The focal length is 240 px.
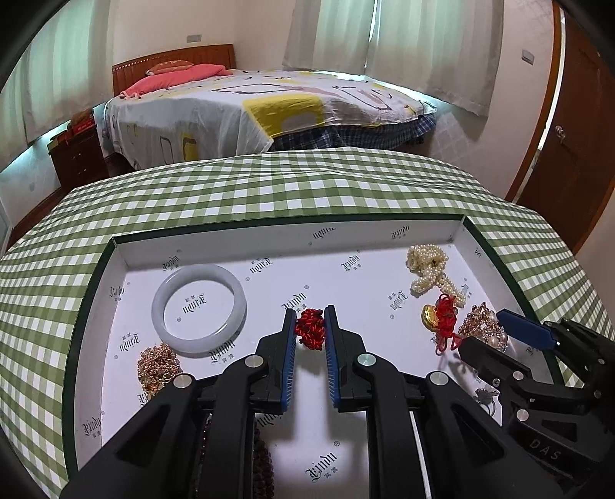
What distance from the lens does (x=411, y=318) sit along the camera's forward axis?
160 millimetres

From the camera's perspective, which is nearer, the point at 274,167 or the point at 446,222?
the point at 446,222

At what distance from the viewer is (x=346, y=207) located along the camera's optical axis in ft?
0.808

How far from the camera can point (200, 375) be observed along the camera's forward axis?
0.391 feet

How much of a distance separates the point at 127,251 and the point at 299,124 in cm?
44.4

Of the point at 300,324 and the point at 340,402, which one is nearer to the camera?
the point at 340,402

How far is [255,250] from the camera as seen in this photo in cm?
18.3

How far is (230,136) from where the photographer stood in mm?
400

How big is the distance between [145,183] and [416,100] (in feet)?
5.218

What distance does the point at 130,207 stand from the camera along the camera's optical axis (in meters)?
0.227

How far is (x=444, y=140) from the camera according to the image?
4.261ft

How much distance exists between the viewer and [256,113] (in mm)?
373

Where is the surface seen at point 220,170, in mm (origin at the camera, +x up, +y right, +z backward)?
(125, -129, -308)

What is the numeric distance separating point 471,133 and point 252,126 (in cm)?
152.9

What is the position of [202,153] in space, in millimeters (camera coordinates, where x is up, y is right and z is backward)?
(251, -261, -490)

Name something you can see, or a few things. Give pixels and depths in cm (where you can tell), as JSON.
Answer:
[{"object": "bed", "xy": [268, 103], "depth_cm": 38.9}, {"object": "white bangle", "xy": [199, 309]}, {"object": "pearl strand", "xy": [430, 273]}, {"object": "green tray", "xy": [78, 329]}, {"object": "small red knot ornament", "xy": [309, 329], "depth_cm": 11.8}]

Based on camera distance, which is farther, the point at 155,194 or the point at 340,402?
the point at 155,194

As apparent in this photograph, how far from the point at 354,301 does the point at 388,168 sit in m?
0.304
